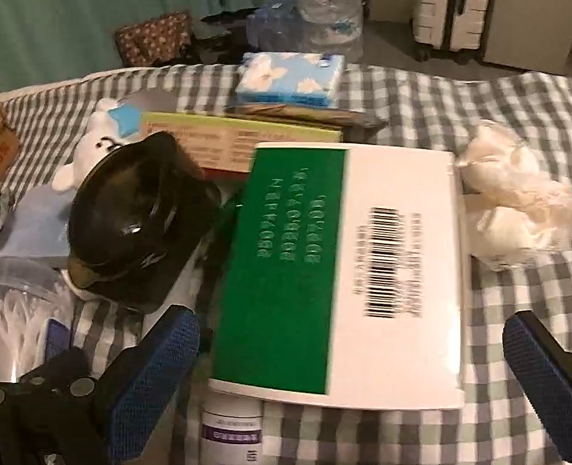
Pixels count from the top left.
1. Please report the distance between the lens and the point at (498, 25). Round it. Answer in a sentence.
The point at (498, 25) sits about 104 cm away.
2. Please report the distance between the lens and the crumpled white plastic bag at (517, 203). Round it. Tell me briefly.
Maybe 15 cm.
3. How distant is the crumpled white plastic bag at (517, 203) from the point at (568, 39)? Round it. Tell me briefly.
About 146 cm apart.
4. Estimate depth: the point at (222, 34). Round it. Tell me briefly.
Looks like 147 cm.
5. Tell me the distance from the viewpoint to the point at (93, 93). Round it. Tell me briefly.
31 cm from the camera.
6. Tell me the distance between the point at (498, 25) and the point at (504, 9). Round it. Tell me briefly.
8 cm or so.
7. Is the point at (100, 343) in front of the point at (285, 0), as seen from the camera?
yes
